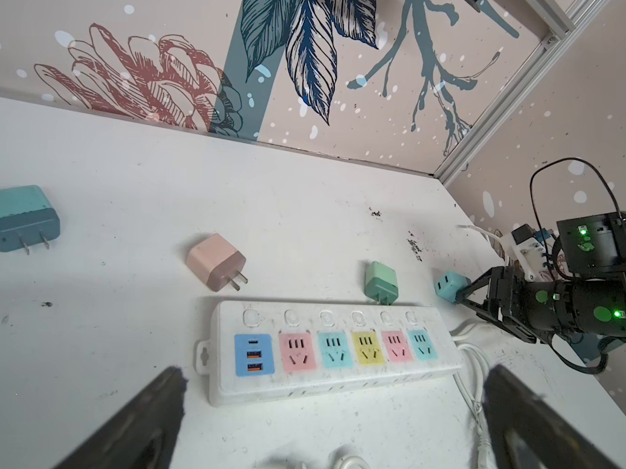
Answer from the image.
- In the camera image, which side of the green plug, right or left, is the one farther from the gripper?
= right
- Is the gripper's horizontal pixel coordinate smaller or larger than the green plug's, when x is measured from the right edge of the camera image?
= larger
